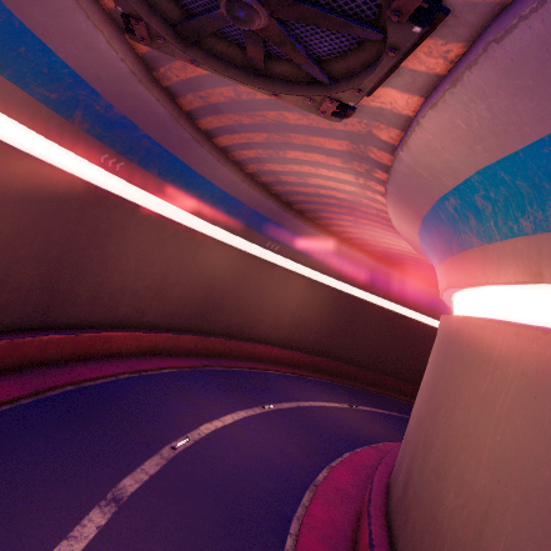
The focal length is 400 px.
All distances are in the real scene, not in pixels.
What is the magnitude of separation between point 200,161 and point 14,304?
9.70 metres

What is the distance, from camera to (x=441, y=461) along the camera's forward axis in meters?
10.0

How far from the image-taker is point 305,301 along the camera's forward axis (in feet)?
118

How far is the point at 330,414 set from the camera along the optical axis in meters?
26.7

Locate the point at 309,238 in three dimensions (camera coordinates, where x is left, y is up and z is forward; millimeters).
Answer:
(-2523, 3081, 31021)

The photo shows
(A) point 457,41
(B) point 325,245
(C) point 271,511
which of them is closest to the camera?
(A) point 457,41

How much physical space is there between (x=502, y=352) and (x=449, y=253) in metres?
4.49

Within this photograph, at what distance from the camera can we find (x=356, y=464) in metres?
19.9

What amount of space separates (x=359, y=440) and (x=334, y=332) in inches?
607

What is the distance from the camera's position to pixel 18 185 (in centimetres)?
1256

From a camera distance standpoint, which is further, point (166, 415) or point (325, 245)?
point (325, 245)

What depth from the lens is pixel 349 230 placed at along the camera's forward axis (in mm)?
29846

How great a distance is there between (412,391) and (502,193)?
128ft

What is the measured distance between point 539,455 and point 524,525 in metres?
1.04

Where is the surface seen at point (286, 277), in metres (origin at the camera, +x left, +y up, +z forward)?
(-0.83, 0.00, 33.47)

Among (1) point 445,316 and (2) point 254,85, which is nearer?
(2) point 254,85

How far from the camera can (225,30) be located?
26.8 ft

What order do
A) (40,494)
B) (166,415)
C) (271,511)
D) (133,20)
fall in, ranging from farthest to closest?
1. (166,415)
2. (271,511)
3. (40,494)
4. (133,20)

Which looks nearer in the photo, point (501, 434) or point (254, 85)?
point (501, 434)

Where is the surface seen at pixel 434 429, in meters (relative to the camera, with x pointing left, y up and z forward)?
(-4.04, -3.85, 11.14)

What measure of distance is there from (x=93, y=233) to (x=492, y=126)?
15538 millimetres

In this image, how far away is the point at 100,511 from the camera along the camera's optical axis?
10392 mm

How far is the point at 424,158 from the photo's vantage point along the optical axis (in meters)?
9.54
